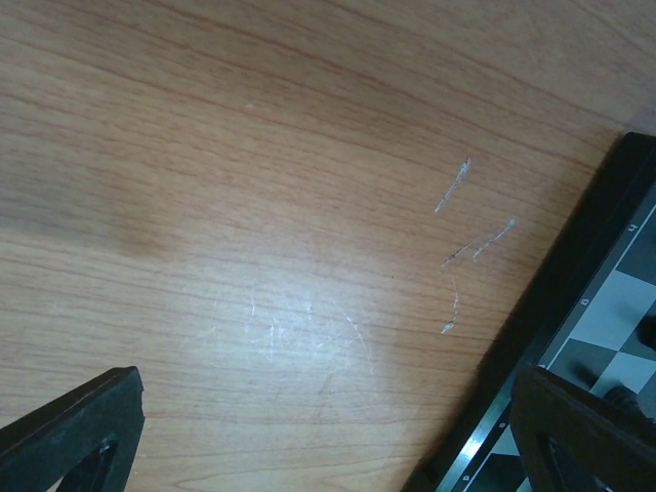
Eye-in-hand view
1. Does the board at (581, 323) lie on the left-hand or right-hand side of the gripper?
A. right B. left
A.
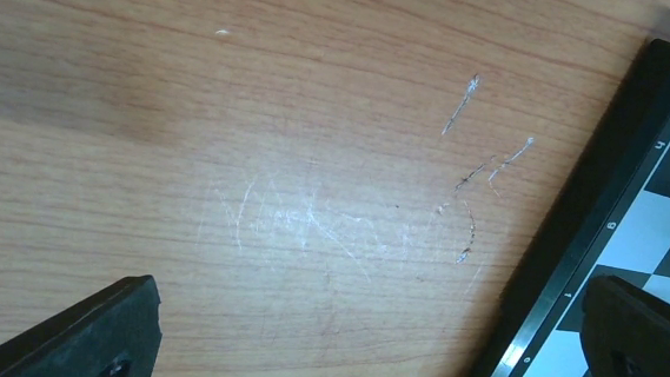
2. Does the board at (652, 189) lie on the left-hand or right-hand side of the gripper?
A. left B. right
B.
